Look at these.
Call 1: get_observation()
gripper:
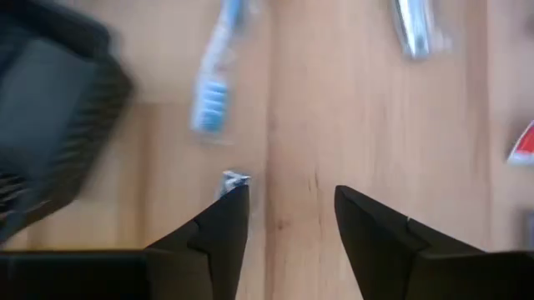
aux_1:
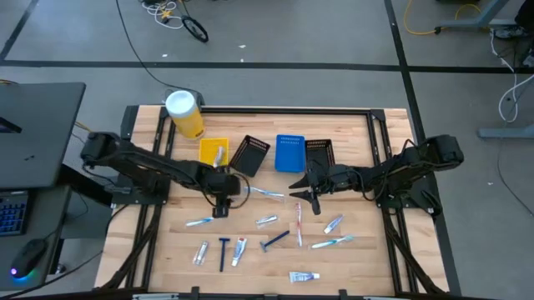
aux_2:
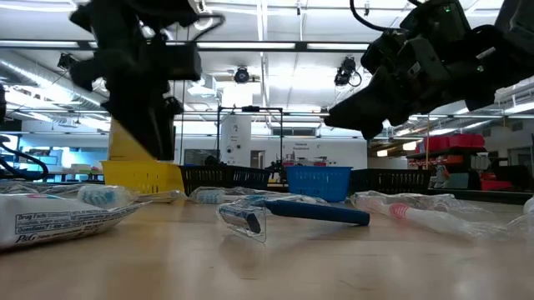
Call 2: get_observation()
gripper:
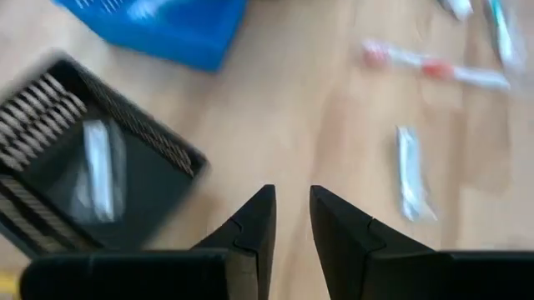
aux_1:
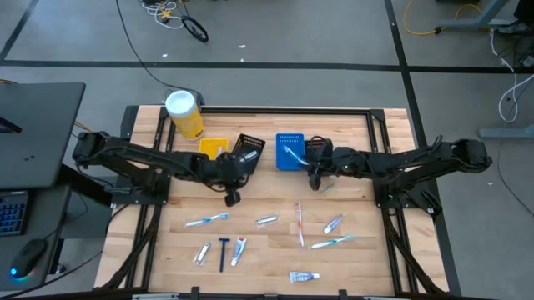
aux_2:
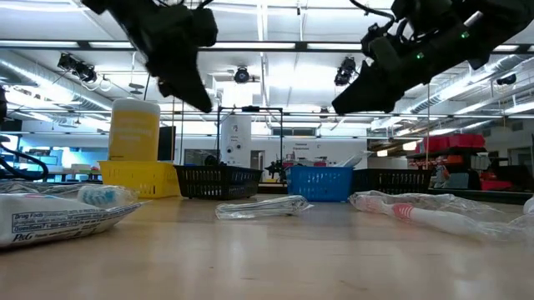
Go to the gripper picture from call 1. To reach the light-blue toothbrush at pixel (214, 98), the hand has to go left.
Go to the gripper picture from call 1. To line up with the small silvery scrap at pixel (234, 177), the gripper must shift left.
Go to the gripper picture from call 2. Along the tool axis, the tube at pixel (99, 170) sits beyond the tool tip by 0.106 meters.
